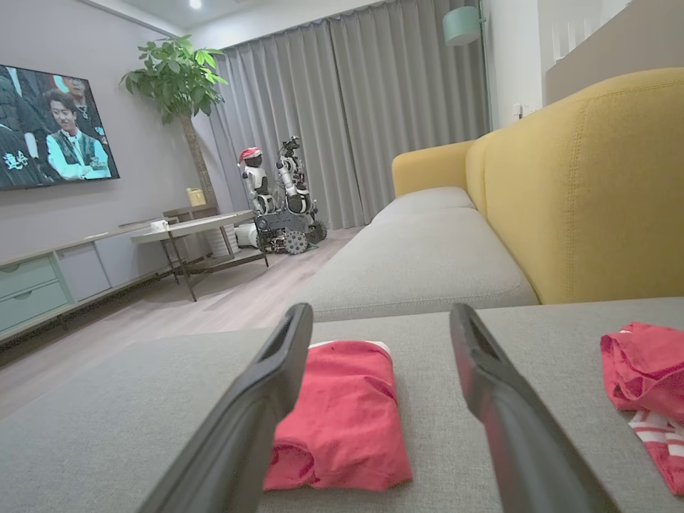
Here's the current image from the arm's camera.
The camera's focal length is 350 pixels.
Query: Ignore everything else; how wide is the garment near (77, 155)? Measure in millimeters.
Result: I'd say 377 mm.
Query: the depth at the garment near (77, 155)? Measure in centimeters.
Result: The depth is 233.7 cm.
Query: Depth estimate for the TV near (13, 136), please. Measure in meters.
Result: Maybe 1.965 m.
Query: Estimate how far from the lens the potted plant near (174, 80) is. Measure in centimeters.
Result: The depth is 298.0 cm.
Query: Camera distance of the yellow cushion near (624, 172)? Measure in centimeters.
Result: The depth is 52.7 cm.
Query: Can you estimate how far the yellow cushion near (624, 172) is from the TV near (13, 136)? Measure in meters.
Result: The distance is about 2.992 m.
